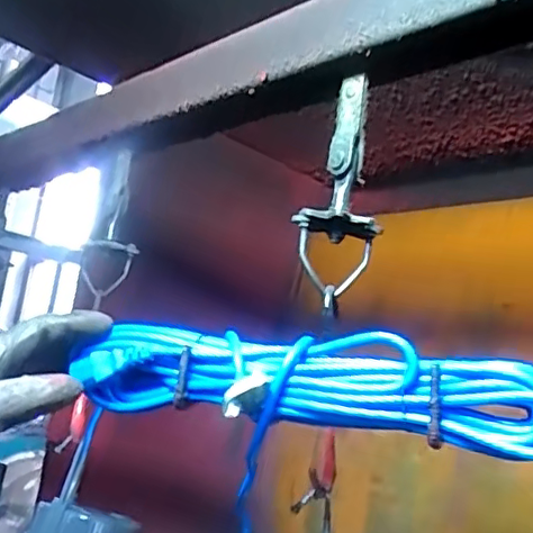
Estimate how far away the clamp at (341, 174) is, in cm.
57.5
